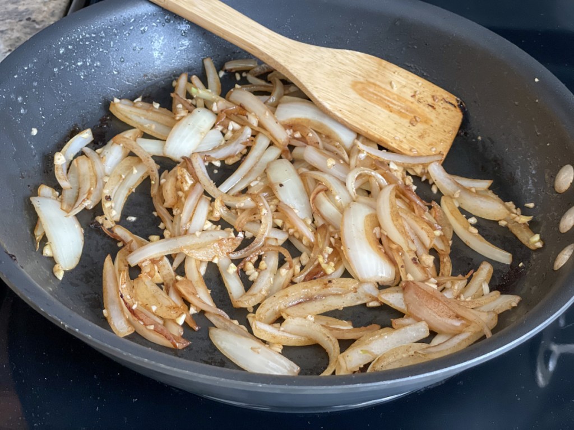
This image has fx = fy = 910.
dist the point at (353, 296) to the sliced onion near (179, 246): 93 millimetres
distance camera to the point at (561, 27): 599 millimetres
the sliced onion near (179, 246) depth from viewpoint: 468 millimetres
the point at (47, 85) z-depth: 506 millimetres
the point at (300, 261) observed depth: 477 millimetres
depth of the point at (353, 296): 456 millimetres
